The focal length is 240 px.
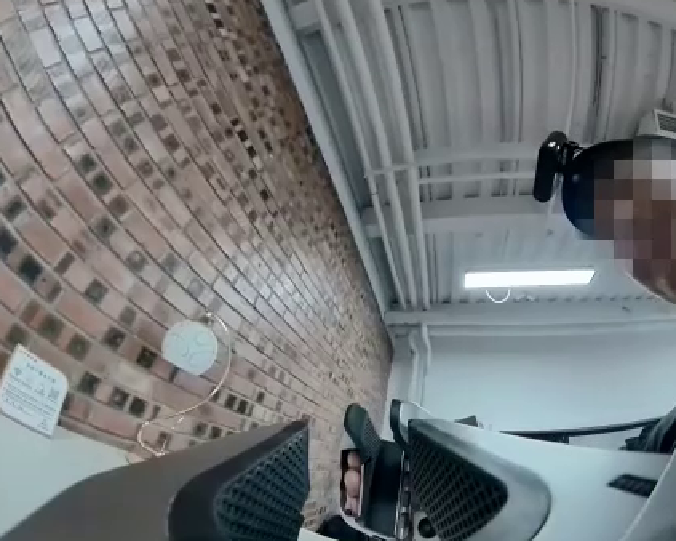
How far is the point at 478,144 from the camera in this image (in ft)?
5.142

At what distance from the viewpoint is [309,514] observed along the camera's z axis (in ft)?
3.411

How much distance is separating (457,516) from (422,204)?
2384mm

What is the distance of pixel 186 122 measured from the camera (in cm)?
62.9

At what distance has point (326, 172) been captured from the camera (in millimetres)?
1540

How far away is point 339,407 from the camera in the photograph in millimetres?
1565

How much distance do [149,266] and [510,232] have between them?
9.188ft

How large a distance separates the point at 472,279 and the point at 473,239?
0.635m

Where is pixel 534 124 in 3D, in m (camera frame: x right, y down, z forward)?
(1.441, -1.162, 1.367)

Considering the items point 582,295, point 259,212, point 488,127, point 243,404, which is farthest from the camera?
point 582,295

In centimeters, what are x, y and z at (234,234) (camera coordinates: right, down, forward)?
(-36.4, -13.0, 82.5)

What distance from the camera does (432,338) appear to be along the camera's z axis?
3230mm

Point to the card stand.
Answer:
(29,386)

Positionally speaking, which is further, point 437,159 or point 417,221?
point 417,221

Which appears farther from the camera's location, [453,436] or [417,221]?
[417,221]

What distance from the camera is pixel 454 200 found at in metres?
2.078

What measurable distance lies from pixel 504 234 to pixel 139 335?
2847 mm

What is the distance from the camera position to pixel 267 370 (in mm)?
931
